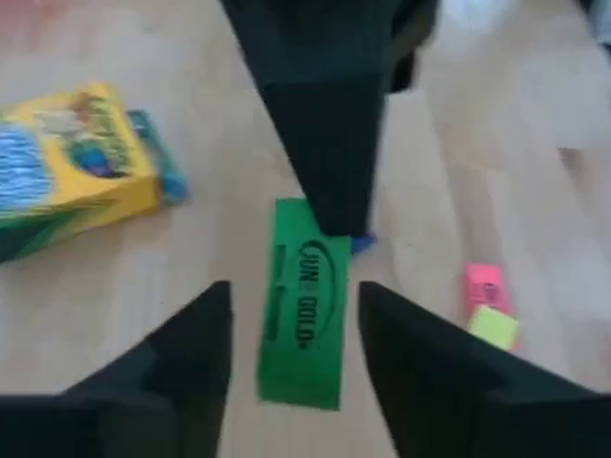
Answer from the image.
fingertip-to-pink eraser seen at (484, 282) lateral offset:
Right: 11.0 centimetres
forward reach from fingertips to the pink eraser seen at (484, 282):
11.8 centimetres
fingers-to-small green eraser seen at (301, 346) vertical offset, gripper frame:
Down: 0.3 centimetres
